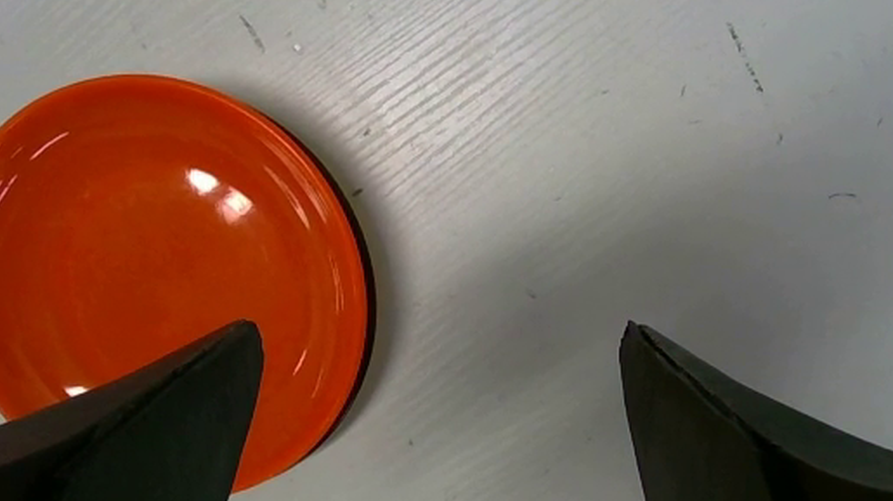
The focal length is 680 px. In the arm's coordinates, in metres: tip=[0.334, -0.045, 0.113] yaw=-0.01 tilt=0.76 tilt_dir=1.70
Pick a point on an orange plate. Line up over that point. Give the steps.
Orange plate: at (139, 212)
Where the gripper would land: (486, 273)
Error right in the picture ~ -0.124 m
Error up in the picture ~ 0.021 m
Picture right, in the arm's axes = (cos(yaw), sin(yaw)) = (cos(-0.01), sin(-0.01)) = (1.000, -0.010)
Picture up, in the arm's axes = (-sin(yaw), cos(yaw)) = (0.010, 1.000)
Move = error right * picture right + error up * picture up = -0.124 * (1.000, -0.010) + 0.021 * (0.010, 1.000) = (-0.124, 0.022) m
Target = tip + move = (0.334, -0.045) + (-0.124, 0.022) = (0.210, -0.023) m
Distance to move = sqrt((-0.124)**2 + 0.022**2) = 0.126 m
Lined up to begin with (within 0.02 m)? 0.126 >= 0.02, so no
